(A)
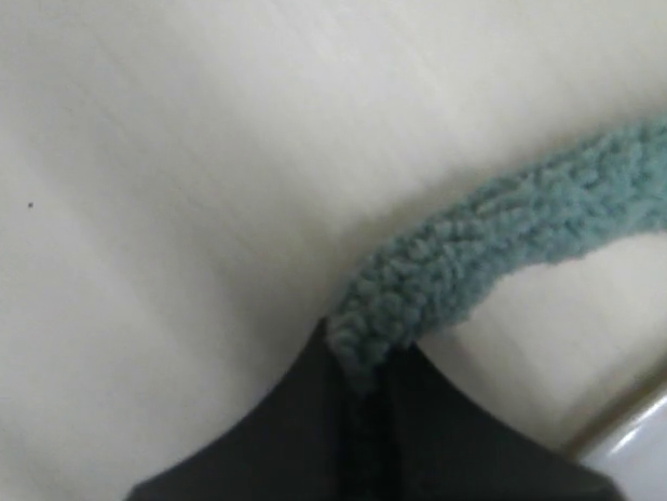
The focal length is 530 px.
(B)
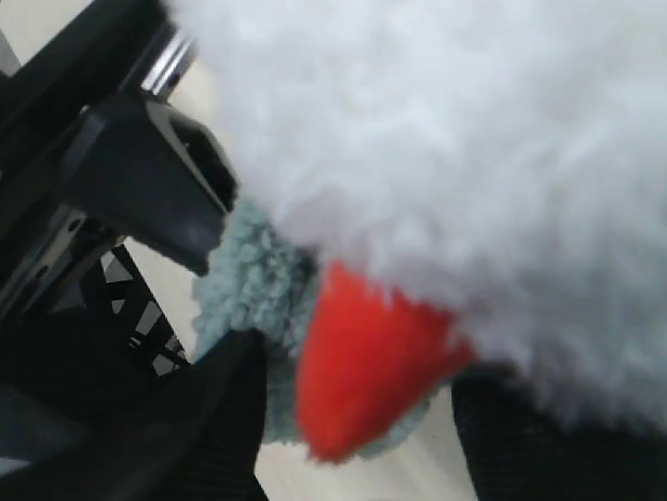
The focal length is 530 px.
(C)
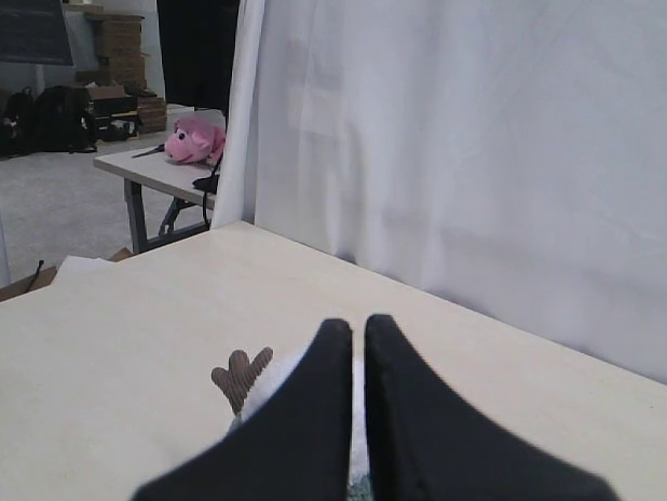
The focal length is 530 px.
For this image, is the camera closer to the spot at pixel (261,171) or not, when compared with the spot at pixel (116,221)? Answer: yes
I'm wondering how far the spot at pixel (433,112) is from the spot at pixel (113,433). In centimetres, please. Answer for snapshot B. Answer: 5.9 centimetres
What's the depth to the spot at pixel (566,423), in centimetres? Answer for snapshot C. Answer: 61.4 centimetres
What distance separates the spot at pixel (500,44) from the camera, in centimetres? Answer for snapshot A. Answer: 11.0 centimetres
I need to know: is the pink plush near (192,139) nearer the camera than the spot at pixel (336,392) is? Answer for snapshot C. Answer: no
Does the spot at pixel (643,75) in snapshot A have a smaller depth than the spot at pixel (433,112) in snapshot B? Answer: no
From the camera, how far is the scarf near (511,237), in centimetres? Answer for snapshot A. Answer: 10.8 centimetres
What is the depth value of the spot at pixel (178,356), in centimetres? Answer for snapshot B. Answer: 49.3 centimetres
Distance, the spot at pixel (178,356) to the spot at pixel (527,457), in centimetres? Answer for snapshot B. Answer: 45.5 centimetres
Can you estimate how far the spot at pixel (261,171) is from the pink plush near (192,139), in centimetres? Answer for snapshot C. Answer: 36.9 centimetres
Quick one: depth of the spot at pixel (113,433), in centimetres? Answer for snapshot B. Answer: 7.3 centimetres
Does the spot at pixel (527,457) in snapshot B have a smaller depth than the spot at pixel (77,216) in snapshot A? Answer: yes
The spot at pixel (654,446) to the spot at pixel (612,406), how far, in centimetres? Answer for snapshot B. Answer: 0.7 centimetres
